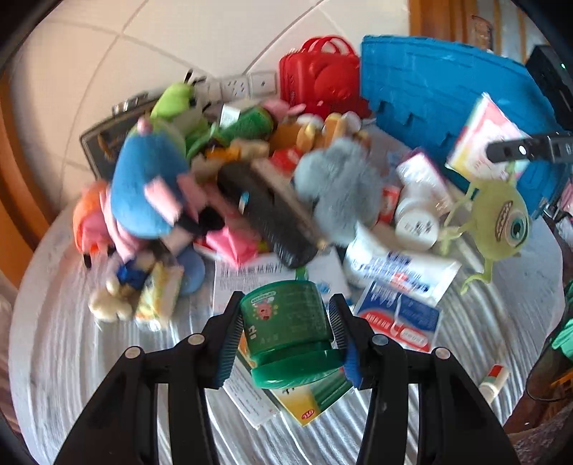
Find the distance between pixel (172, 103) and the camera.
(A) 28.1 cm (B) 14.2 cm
A
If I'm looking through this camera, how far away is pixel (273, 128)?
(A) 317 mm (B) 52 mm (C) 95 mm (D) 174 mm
A
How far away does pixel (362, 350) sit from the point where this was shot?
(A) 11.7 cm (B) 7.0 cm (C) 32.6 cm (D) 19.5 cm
B
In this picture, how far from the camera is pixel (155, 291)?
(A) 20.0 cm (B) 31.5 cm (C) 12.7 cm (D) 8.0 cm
A
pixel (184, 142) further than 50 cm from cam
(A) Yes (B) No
B
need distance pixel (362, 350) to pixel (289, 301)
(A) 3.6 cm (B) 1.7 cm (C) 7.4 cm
A
